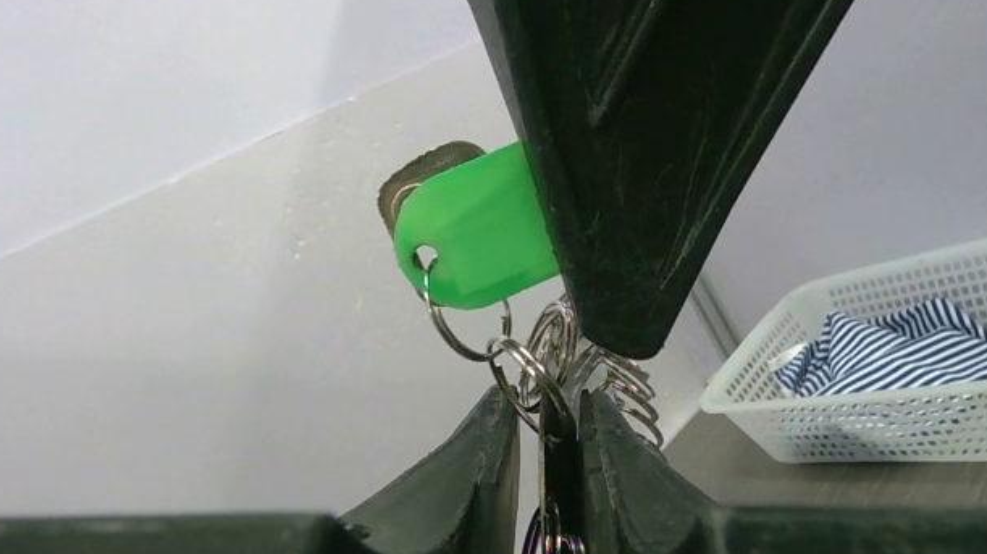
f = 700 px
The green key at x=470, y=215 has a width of 2.3 centimeters.
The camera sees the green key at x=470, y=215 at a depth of 10.6 centimeters.
